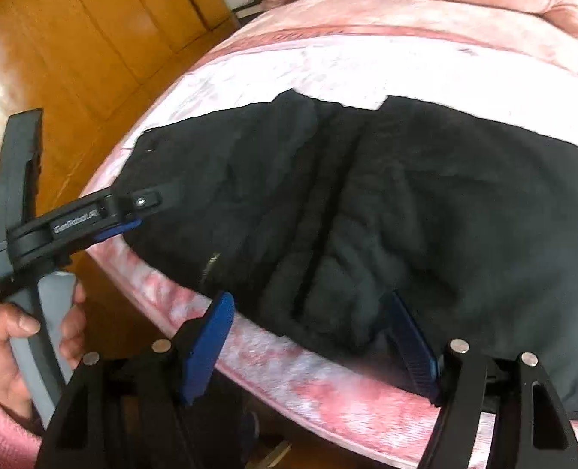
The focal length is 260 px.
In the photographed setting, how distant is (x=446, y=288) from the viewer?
0.136 metres

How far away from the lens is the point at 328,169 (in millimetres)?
215

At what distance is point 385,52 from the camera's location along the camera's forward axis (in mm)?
339

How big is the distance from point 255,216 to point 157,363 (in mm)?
184

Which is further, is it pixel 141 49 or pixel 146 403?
pixel 141 49

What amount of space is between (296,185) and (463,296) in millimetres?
162

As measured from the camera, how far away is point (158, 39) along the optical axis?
141.0 cm

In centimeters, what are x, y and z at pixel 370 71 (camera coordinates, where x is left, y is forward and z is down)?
(-11.6, 32.3, -24.3)

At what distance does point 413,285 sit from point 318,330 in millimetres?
67

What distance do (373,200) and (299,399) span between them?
14.8 centimetres

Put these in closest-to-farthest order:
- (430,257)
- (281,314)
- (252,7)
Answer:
(430,257)
(281,314)
(252,7)

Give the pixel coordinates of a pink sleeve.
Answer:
[1,431]

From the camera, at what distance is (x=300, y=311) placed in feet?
0.551

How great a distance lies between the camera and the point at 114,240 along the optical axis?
0.349m

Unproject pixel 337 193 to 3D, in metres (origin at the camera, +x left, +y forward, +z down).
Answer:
(-0.037, 0.201, -0.032)

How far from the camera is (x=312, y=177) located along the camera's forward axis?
223mm

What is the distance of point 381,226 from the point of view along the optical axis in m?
0.162

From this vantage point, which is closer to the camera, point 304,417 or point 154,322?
point 304,417
